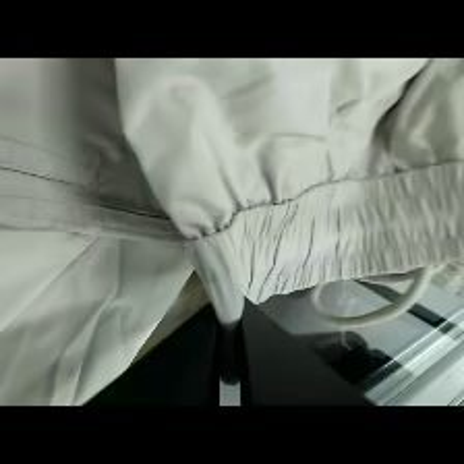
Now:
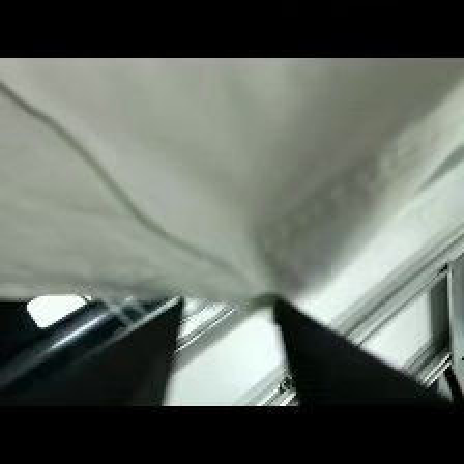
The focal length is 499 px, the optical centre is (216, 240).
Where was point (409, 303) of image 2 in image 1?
out of view
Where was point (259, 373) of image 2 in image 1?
out of view
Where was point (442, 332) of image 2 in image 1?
out of view
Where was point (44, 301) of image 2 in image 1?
out of view
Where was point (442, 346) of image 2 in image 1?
out of view
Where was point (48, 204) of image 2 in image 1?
out of view
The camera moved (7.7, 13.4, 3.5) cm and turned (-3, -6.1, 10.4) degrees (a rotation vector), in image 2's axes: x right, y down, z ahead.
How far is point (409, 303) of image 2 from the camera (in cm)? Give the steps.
Match in image 1: out of view, so can't triangulate
Estimated depth ~ 46.4 cm
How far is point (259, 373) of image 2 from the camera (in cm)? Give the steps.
Match in image 1: out of view, so can't triangulate
Estimated depth ~ 37.0 cm
